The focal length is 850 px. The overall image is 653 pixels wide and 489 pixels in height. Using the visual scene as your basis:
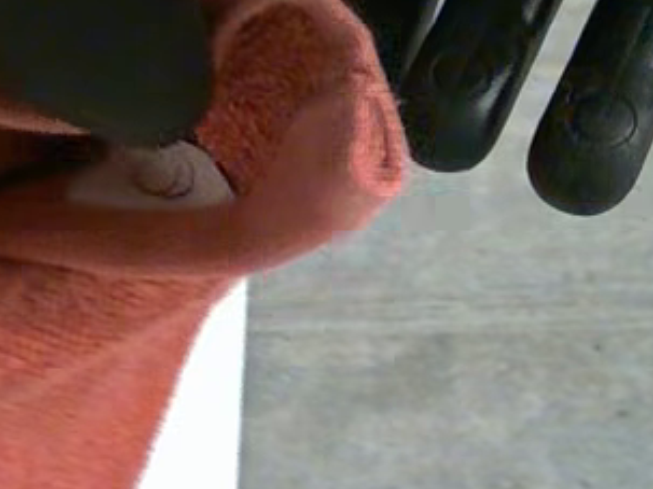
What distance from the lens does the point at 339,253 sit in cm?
52.8

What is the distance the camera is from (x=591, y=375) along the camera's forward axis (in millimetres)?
475

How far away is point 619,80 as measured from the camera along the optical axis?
4.33 inches

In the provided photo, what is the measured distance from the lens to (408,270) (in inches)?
20.33

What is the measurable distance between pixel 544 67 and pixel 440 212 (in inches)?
4.79

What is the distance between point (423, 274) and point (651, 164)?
6.06 inches

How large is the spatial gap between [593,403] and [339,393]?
14.1 centimetres

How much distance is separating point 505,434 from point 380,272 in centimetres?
11.8

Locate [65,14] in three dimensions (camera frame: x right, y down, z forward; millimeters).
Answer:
(-21, -19, 68)

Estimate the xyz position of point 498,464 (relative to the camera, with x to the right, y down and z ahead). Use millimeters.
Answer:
(93, 119, 468)

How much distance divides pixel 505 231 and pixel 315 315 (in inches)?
4.93

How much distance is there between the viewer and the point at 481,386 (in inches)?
19.06

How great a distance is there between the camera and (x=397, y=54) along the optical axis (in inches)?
5.38

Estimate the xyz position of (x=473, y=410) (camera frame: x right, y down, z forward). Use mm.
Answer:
(82, 92, 480)

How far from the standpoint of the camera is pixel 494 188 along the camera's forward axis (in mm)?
526

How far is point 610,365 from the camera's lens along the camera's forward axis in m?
0.475

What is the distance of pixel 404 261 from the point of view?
1.703 feet

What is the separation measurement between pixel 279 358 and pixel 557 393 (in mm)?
160
